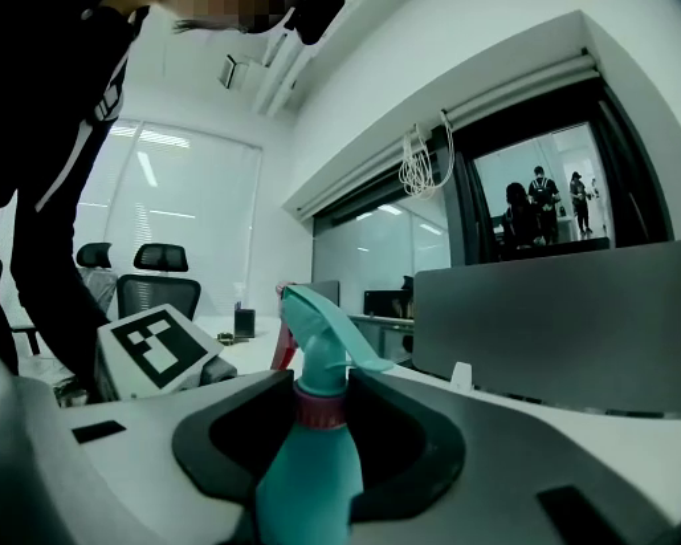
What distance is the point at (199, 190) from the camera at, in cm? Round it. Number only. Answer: 139
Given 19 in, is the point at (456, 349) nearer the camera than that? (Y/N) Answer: Y
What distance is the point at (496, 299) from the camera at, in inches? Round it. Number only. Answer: 13
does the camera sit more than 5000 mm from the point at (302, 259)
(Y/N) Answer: N
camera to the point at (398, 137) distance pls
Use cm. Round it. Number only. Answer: 92
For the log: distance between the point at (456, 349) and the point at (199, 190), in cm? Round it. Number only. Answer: 195
